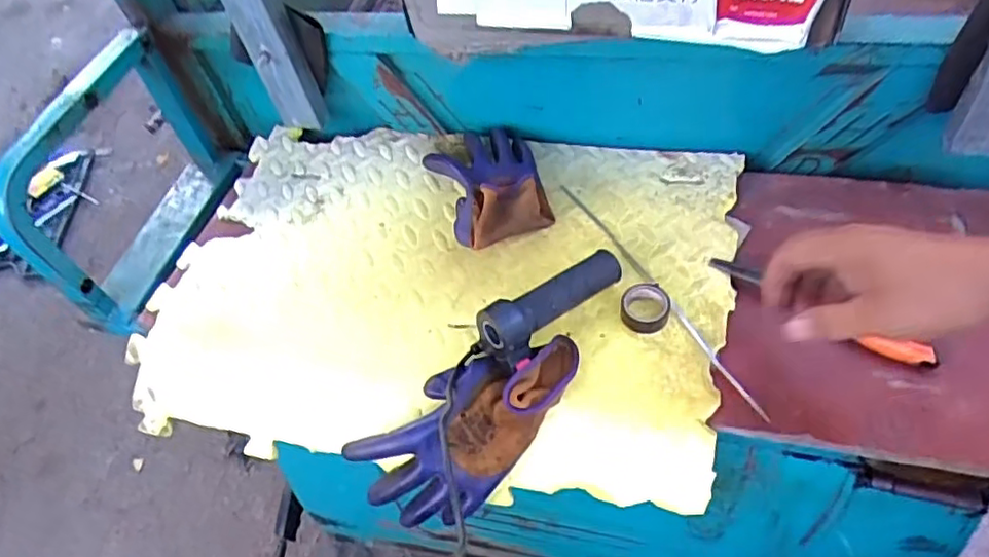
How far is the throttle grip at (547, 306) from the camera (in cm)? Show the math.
Opposite edges: (483, 350), (605, 250)
Actual size ≈ 14.5 cm
Size in the image = √((605 - 483)² + (350 - 250)²) = 158 px
Focal length ≈ 650 px
Distance from the camera = focal length · actual size / size in the image = 650 · 14.5 / 158 = 59.7 cm
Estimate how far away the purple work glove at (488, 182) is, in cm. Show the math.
Opposite edges: (467, 132), (504, 239)
Actual size ≈ 12.4 cm
Size in the image = √((504 - 467)² + (239 - 132)²) = 113 px
Distance from the camera = focal length · actual size / size in the image = 650 · 12.4 / 113 = 71.3 cm
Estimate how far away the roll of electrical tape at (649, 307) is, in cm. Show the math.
Opposite edges: (620, 308), (671, 308)
Actual size ≈ 4.8 cm
Size in the image = 671 - 620 = 51 px
Distance from the camera = focal length · actual size / size in the image = 650 · 4.8 / 51 = 61.2 cm
